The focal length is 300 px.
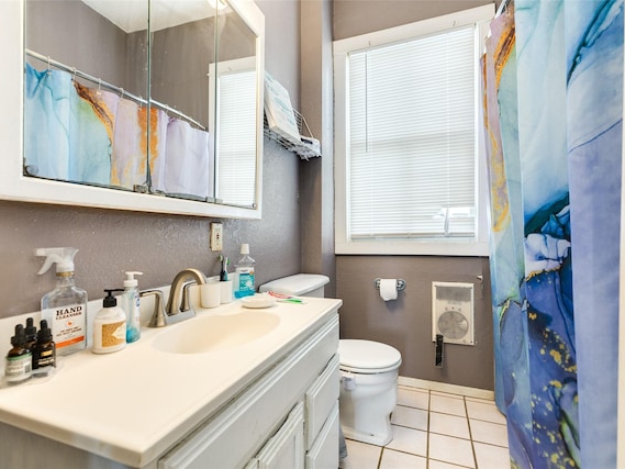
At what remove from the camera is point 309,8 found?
6.78ft

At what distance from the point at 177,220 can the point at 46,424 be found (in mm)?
718

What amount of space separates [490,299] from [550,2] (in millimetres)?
1630

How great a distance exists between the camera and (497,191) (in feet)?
4.13

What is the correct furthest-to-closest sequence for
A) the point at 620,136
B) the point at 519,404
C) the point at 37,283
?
the point at 519,404
the point at 37,283
the point at 620,136

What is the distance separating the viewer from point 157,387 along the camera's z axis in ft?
1.79

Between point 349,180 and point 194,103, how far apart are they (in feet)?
4.40

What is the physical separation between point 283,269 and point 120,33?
1276 mm

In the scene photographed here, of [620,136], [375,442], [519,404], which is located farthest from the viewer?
[375,442]

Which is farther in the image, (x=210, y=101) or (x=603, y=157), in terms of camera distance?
(x=210, y=101)

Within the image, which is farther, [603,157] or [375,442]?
[375,442]

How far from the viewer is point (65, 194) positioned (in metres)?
0.68

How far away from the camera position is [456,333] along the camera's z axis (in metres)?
1.96

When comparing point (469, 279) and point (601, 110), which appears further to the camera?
point (469, 279)

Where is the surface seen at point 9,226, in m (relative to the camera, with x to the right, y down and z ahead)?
(-0.63, -0.02, 0.63)

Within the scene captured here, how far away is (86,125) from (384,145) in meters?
1.82

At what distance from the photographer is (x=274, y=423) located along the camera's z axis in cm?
73

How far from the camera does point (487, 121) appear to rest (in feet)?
4.34

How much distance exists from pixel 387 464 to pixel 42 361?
1.47 meters

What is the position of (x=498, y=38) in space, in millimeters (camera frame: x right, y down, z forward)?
(699, -735, 1102)

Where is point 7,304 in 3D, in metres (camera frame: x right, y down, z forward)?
(-0.63, 0.15, 0.63)

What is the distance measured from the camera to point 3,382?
549 mm

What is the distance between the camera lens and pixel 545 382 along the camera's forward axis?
79 cm
